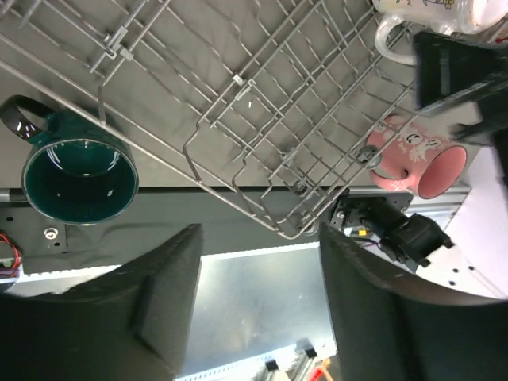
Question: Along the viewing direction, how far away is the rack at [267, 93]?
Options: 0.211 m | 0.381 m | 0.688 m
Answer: 0.381 m

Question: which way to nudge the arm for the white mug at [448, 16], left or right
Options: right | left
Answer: right

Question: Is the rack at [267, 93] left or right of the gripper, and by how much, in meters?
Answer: right 0.008 m

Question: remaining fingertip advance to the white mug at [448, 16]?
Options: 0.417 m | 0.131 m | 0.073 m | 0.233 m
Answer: 0.233 m

